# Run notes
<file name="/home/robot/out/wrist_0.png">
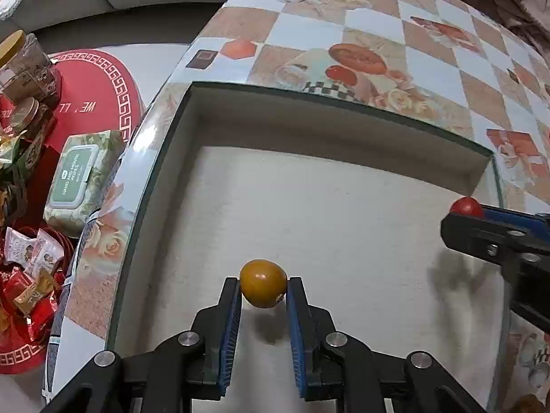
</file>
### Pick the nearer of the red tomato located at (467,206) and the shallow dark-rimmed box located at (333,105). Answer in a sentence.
Comparing the red tomato located at (467,206) and the shallow dark-rimmed box located at (333,105), the smaller distance from the camera belongs to the red tomato.

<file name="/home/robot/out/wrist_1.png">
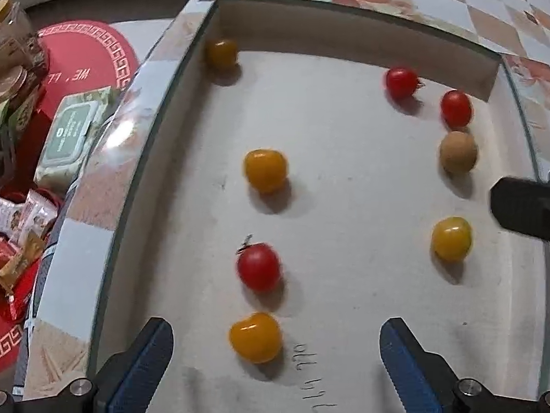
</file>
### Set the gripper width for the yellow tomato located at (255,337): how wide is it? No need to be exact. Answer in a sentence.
The real-world width of the yellow tomato located at (255,337) is close to 2 cm.

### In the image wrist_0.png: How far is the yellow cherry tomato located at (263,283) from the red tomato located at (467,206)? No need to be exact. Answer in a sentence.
Going straight from the yellow cherry tomato located at (263,283) to the red tomato located at (467,206) covers 11 cm.

